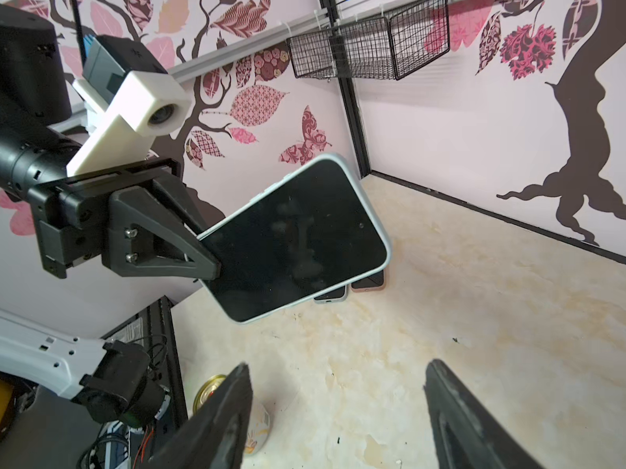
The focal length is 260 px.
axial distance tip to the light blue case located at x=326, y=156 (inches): 3.4
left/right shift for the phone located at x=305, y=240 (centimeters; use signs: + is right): -2.3
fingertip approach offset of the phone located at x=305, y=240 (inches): 3.4
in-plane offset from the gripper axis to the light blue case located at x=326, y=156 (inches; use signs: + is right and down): [-0.3, -2.2]
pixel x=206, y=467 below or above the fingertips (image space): below
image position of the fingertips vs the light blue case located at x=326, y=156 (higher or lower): lower
